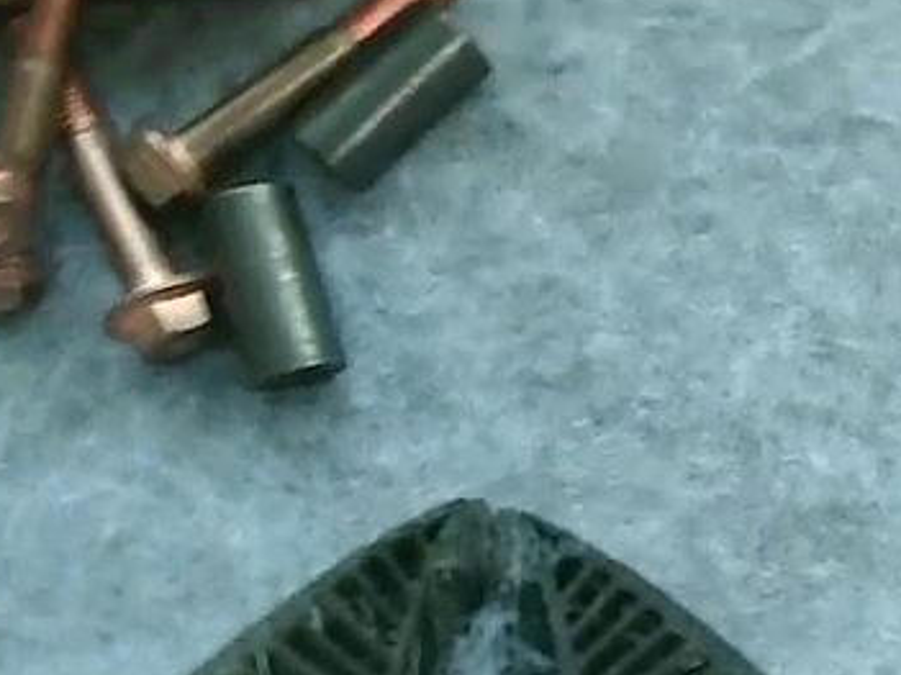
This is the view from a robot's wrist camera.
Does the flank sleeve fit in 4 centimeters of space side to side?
yes
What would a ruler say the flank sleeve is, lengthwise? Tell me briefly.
4 centimeters.
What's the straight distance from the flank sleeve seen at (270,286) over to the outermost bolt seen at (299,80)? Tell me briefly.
About 4 centimeters.
